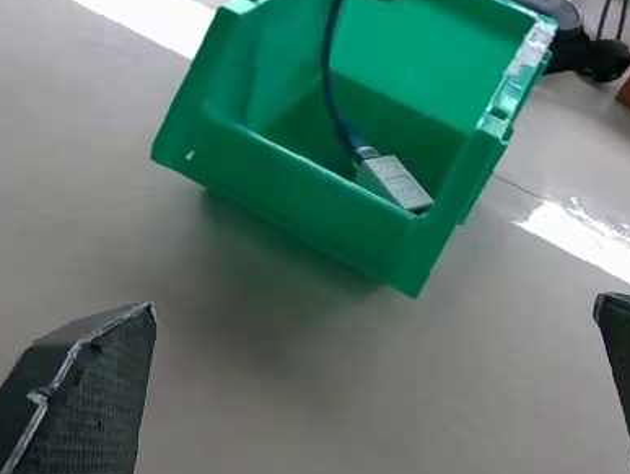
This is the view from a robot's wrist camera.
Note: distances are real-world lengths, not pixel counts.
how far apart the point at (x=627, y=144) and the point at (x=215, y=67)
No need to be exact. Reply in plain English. The real-world distance between the point at (x=627, y=144) and the point at (x=215, y=67) is approximately 325mm.
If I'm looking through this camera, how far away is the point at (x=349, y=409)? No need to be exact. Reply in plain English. The point at (x=349, y=409) lies at roughly 231mm from the camera.
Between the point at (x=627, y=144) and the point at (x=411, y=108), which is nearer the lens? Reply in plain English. Depth-wise, of the point at (x=411, y=108) and the point at (x=627, y=144), the nearer is the point at (x=411, y=108).
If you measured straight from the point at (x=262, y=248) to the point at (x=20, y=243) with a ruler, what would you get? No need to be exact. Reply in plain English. As the crow flies, the point at (x=262, y=248) to the point at (x=20, y=243) is 98mm.
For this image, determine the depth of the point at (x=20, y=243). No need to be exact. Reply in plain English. The point at (x=20, y=243) appears at a camera distance of 252mm.
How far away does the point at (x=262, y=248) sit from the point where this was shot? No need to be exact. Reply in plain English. The point at (x=262, y=248) has a depth from the camera of 281mm.
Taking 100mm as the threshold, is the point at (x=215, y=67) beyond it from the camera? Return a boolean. true
